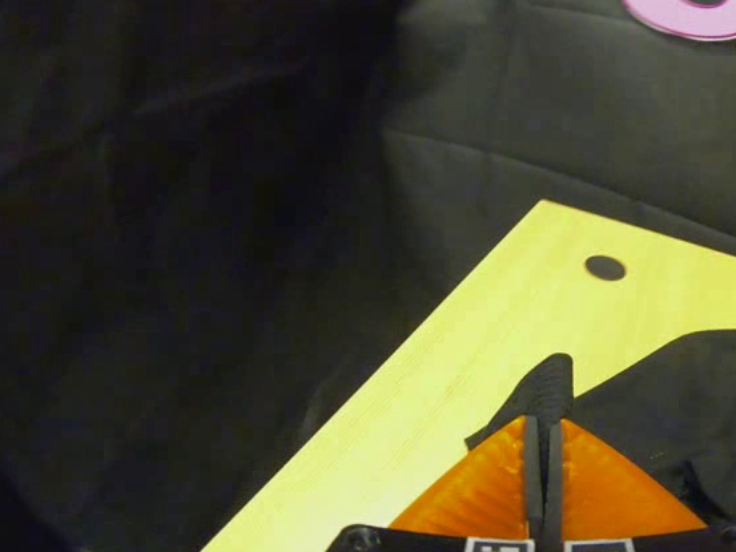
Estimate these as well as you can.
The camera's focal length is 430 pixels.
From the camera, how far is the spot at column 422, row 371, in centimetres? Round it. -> About 34 centimetres.
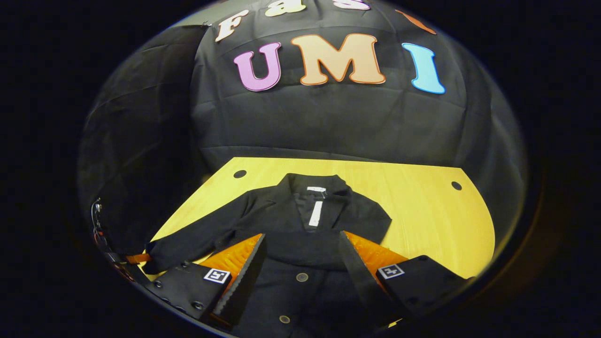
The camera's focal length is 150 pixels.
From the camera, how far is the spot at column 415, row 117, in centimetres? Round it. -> About 44 centimetres.
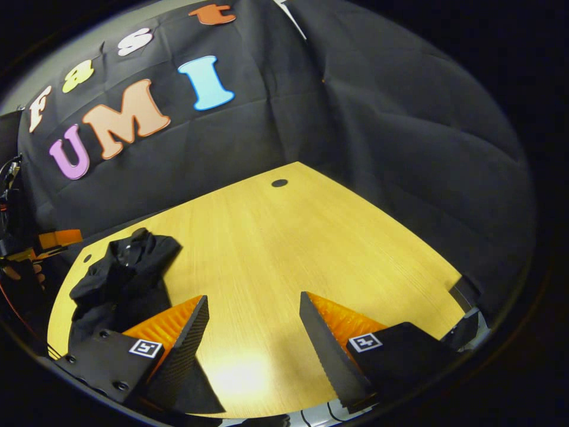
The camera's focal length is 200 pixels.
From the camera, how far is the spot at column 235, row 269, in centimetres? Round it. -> About 34 centimetres.
